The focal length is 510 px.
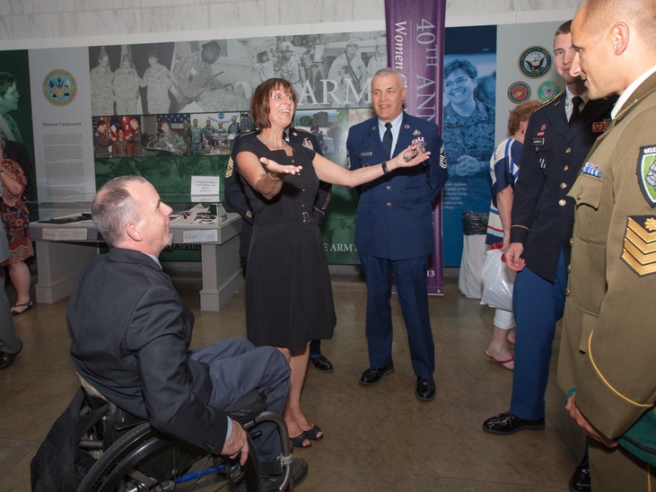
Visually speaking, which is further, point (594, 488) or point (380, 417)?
point (380, 417)

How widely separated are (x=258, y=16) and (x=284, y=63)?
721 millimetres

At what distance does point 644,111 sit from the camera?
1054 millimetres

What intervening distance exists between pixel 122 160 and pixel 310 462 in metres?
4.97

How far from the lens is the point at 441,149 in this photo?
3.14 meters

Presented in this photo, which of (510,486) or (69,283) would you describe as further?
(69,283)

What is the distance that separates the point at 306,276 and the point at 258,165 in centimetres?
57

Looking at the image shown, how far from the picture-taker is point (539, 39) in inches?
212

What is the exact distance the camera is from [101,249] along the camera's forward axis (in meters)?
6.50

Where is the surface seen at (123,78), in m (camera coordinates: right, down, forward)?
(-2.48, -2.03, 6.11)

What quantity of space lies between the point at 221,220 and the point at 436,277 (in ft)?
7.59

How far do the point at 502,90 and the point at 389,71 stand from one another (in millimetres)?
2982

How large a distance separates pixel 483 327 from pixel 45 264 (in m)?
4.36

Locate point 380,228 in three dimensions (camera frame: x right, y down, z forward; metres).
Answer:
(0.32, -0.11, 3.10)

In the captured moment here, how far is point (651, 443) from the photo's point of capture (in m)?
1.07

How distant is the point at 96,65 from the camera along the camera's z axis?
6141 mm

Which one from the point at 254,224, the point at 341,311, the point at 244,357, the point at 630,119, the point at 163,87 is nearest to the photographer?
the point at 630,119

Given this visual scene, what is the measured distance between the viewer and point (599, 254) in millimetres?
1216

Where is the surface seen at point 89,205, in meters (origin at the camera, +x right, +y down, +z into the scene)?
(-2.91, -0.50, 6.20)

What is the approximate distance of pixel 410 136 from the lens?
3.12 meters

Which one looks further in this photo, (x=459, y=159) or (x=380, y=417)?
(x=459, y=159)

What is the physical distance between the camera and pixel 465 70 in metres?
5.54

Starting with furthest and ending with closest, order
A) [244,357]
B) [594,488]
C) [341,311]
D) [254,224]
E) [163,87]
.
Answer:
[163,87] → [341,311] → [254,224] → [244,357] → [594,488]
